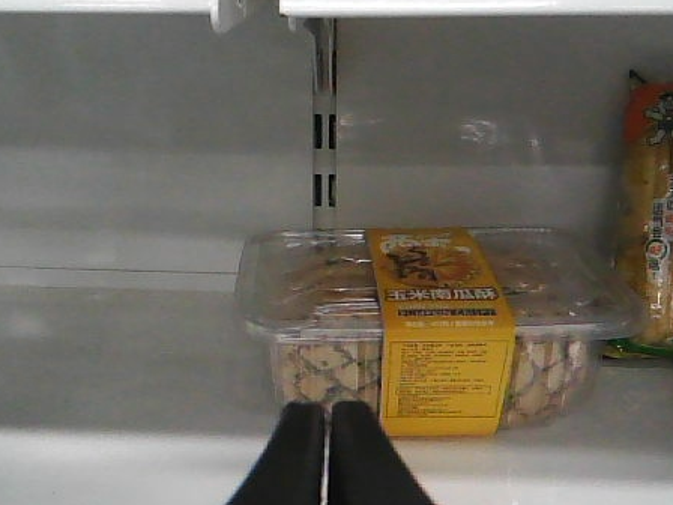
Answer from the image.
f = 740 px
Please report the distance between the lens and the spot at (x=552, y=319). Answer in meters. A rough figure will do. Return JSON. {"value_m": 0.43}
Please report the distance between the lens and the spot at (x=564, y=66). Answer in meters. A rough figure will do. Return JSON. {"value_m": 0.57}
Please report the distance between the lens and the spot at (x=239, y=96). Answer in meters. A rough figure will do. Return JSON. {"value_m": 0.60}
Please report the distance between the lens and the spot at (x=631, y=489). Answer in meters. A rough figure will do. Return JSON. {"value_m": 0.42}
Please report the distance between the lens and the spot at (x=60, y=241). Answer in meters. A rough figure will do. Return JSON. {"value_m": 0.65}
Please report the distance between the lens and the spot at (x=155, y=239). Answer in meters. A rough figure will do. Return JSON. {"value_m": 0.65}
